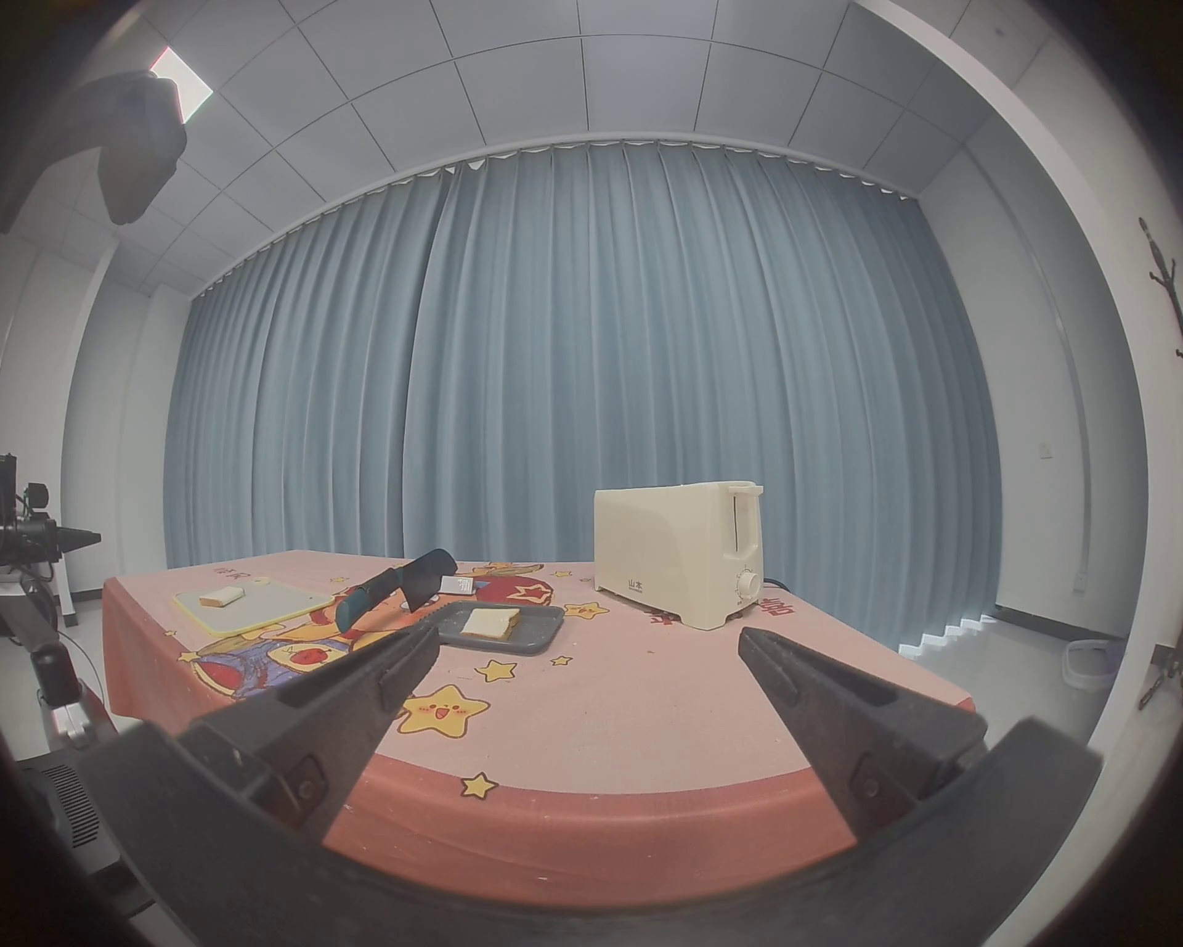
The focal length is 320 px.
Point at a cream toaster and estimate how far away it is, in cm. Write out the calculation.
Location: (684, 550)
Edge pixels: (678, 485), (678, 616)
Apparent size = 616 - 485 = 131 px
Physical size ≈ 15.0 cm
Depth = focal length * physical size / apparent size = 320 * 15.0 / 131 = 36.6 cm
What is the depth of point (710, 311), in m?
1.227
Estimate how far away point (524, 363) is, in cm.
126.3
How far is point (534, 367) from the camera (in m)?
1.257
